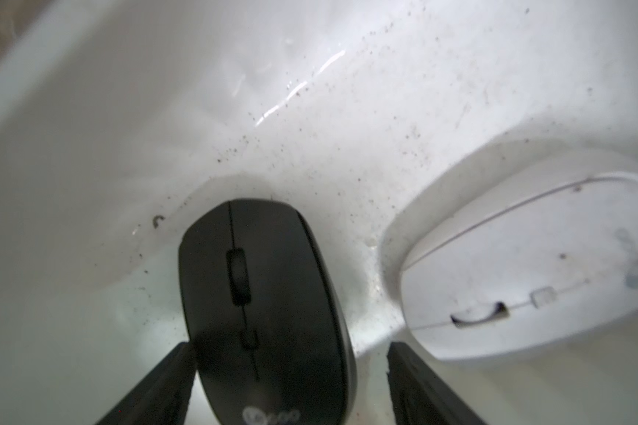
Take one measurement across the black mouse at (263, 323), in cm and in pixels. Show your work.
Actual size ≈ 5.6 cm
Edges: (192, 343), (337, 304)
Apparent size = √((337 − 192)² + (343 − 304)²) = 150 px
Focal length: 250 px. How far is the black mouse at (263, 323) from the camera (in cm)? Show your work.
Depth = focal length × actual size ÷ apparent size = 250 × 5.6 ÷ 150 = 9.3 cm
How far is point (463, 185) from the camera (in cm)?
9.8
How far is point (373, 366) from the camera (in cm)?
11.5
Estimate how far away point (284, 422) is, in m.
0.09
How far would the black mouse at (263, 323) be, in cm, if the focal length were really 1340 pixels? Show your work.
Depth = focal length × actual size ÷ apparent size = 1340 × 5.6 ÷ 150 = 50.0 cm
